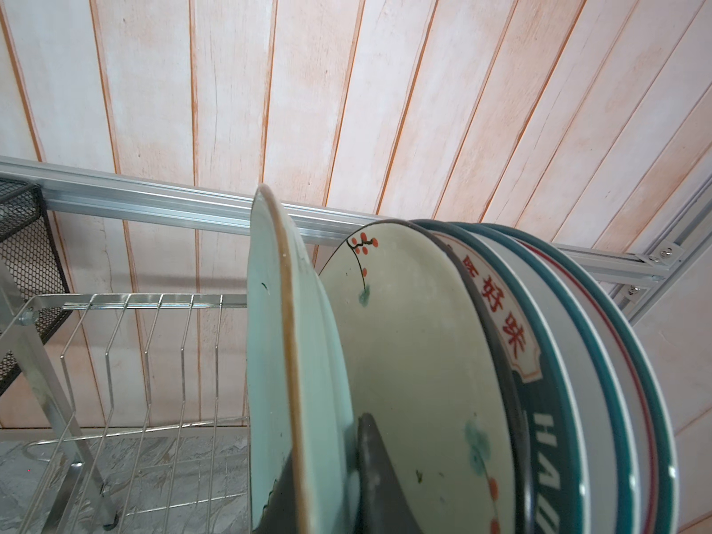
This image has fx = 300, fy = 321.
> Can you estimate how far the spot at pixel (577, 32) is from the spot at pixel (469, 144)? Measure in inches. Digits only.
5
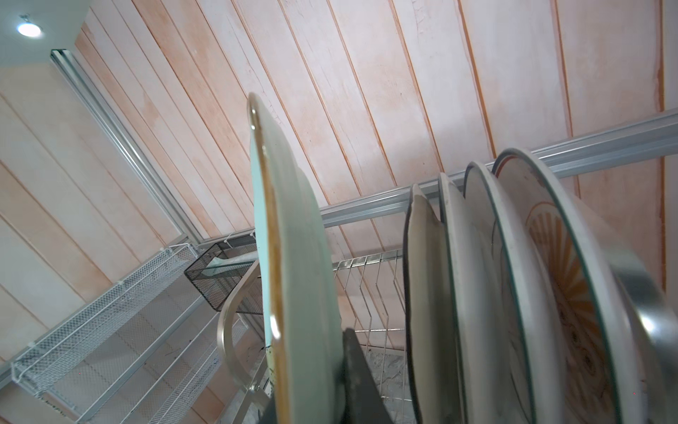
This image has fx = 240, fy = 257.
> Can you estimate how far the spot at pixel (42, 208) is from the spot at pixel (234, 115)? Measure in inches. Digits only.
18
